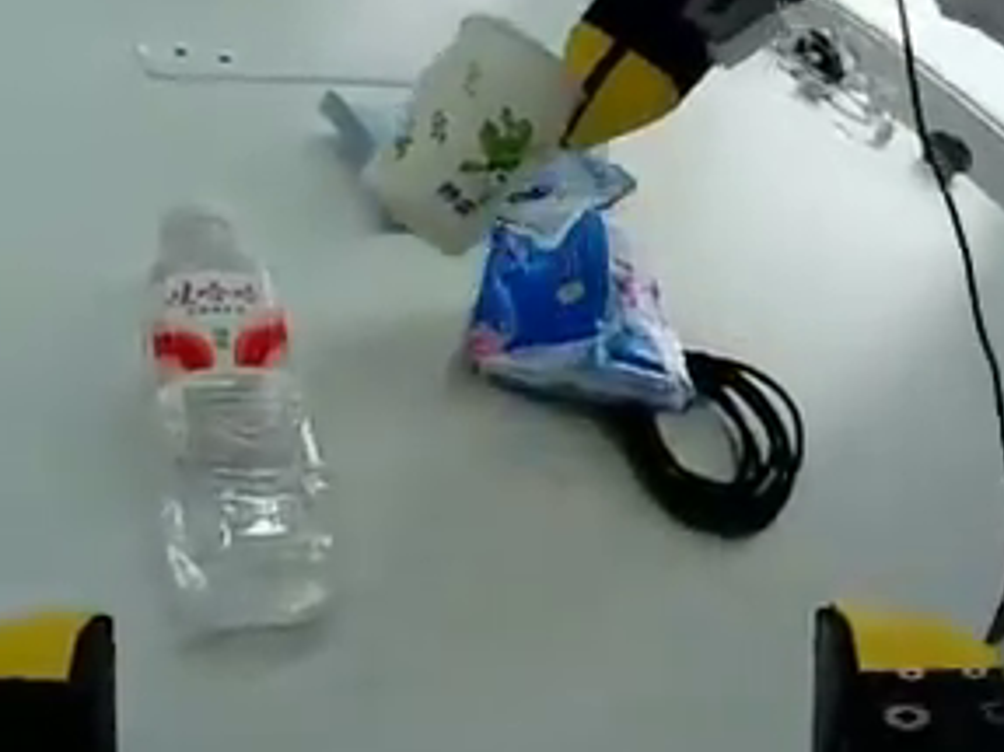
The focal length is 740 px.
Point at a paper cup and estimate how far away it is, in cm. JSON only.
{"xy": [491, 103], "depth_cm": 26.9}
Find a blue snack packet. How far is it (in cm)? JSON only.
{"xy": [554, 271], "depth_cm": 41.6}
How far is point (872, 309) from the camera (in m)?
0.61
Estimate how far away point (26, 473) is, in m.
0.22
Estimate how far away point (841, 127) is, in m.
1.21
